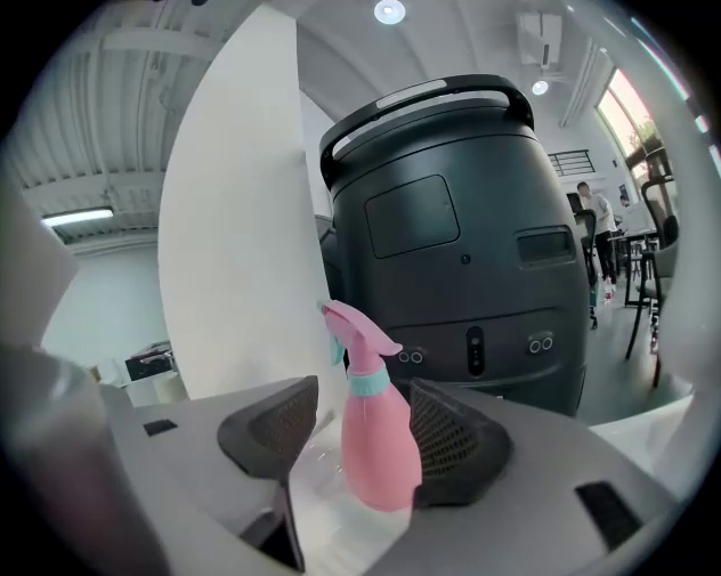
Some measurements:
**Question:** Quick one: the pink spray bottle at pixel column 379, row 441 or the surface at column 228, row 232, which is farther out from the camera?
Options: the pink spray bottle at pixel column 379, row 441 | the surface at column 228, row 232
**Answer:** the surface at column 228, row 232

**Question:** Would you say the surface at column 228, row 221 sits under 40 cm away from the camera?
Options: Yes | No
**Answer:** Yes

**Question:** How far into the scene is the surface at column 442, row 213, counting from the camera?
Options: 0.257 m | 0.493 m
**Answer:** 0.257 m

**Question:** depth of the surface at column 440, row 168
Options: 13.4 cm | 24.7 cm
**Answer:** 24.7 cm

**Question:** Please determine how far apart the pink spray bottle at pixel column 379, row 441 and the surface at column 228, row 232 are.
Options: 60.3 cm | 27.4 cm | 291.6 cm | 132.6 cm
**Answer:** 27.4 cm

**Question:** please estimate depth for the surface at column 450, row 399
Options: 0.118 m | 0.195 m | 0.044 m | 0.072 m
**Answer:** 0.072 m

